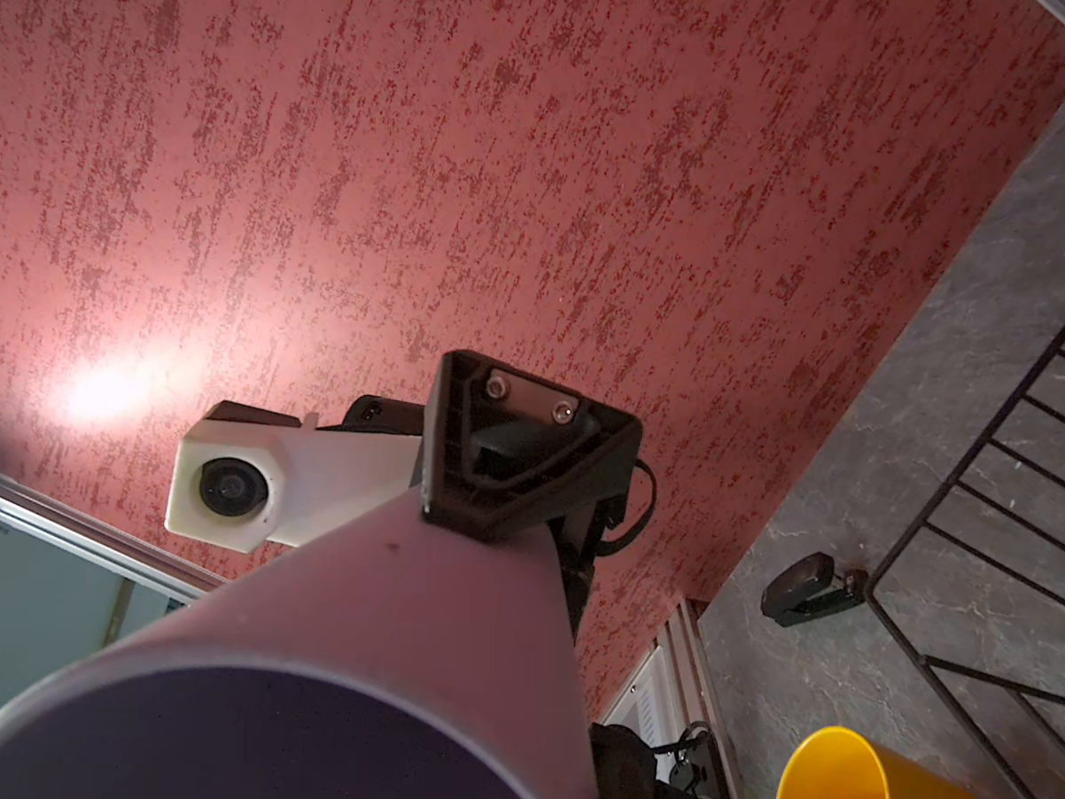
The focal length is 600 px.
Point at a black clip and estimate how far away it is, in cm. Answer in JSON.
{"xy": [805, 593], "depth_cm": 52.2}
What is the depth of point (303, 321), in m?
0.683
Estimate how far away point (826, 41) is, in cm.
59.4
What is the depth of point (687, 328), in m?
0.690
